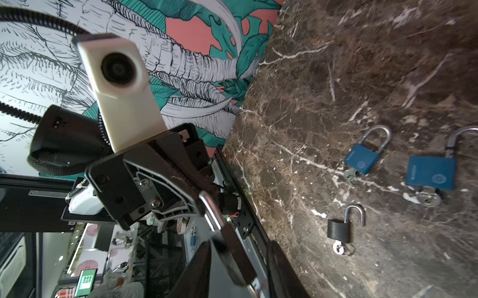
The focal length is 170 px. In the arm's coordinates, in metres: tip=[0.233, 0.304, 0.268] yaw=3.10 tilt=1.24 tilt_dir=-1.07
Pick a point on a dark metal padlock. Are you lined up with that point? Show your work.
Dark metal padlock: pixel (233, 250)
Spot straight below the gripper: (235, 250)
Error right in the image ≈ 0.005 m
Error up in the image ≈ 0.000 m
Image right, in the arm's axes = (cos(yaw), sin(yaw)) = (cos(3.10), sin(3.10)) = (-0.999, 0.042)
Image up, in the arm's axes = (-sin(yaw), cos(yaw)) = (-0.042, -0.999)
Move = error right × image right + error up × image up = 0.005 × (-0.999, 0.042) + 0.000 × (-0.042, -0.999) = (-0.005, 0.000) m
Goal = tip + move = (0.233, 0.304) + (-0.005, 0.000) = (0.228, 0.304) m
Distance to move = √((-0.005)² + 0.000²) = 0.005 m
Lined up (within 0.02 m)? 0.005 < 0.02, so yes
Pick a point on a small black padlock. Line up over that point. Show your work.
Small black padlock: pixel (338, 230)
Spot straight below the gripper: (235, 250)
Error right in the image ≈ -0.063 m (measured parallel to the ground, though from here the point appears right of the landing spot)
Error up in the image ≈ 0.023 m
Image right, in the arm's axes = (cos(yaw), sin(yaw)) = (cos(3.10), sin(3.10)) = (-0.999, 0.042)
Image up, in the arm's axes = (-sin(yaw), cos(yaw)) = (-0.042, -0.999)
Move = error right × image right + error up × image up = -0.063 × (-0.999, 0.042) + 0.023 × (-0.042, -0.999) = (0.062, -0.026) m
Goal = tip + move = (0.233, 0.304) + (0.062, -0.026) = (0.295, 0.278) m
Distance to move = √(0.062² + (-0.026)²) = 0.067 m
Lined up already (within 0.02 m)? 0.067 ≥ 0.02, so no
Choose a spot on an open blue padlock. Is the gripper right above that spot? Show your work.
Open blue padlock: pixel (431, 172)
Spot straight below the gripper: (235, 250)
Error right in the image ≈ 0.063 m
Error up in the image ≈ 0.074 m
Image right, in the arm's axes = (cos(yaw), sin(yaw)) = (cos(3.10), sin(3.10)) = (-0.999, 0.042)
Image up, in the arm's axes = (-sin(yaw), cos(yaw)) = (-0.042, -0.999)
Move = error right × image right + error up × image up = 0.063 × (-0.999, 0.042) + 0.074 × (-0.042, -0.999) = (-0.066, -0.071) m
Goal = tip + move = (0.233, 0.304) + (-0.066, -0.071) = (0.167, 0.233) m
Distance to move = √((-0.066)² + (-0.071)²) = 0.097 m
Lined up (within 0.02 m)? 0.097 ≥ 0.02, so no
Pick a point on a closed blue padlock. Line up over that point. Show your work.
Closed blue padlock: pixel (362, 157)
Spot straight below the gripper: (235, 250)
Error right in the image ≈ 0.004 m
Error up in the image ≈ 0.117 m
Image right, in the arm's axes = (cos(yaw), sin(yaw)) = (cos(3.10), sin(3.10)) = (-0.999, 0.042)
Image up, in the arm's axes = (-sin(yaw), cos(yaw)) = (-0.042, -0.999)
Move = error right × image right + error up × image up = 0.004 × (-0.999, 0.042) + 0.117 × (-0.042, -0.999) = (-0.009, -0.117) m
Goal = tip + move = (0.233, 0.304) + (-0.009, -0.117) = (0.224, 0.187) m
Distance to move = √((-0.009)² + (-0.117)²) = 0.117 m
Lined up already (within 0.02 m)? 0.117 ≥ 0.02, so no
